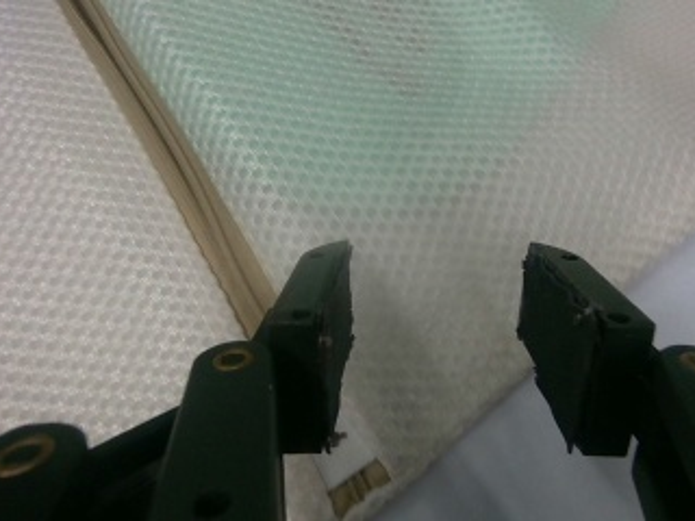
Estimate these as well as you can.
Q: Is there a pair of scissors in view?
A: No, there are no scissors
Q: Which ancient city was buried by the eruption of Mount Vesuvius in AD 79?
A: Pompeii
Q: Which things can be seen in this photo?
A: A dark two-fingered gripper, a translucent textured pouch or sheet with a tan strip along it, and a pale surface beneath.
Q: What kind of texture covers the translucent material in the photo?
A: A fine, repeating mesh-like pattern
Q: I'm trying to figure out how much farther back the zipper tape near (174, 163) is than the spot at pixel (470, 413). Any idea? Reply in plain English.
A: How much farther the zipper tape near (174, 163) is than the spot at pixel (470, 413) from the camera: 3.2 cm.
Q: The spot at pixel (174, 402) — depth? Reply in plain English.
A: The depth of the spot at pixel (174, 402) is 10.8 cm.
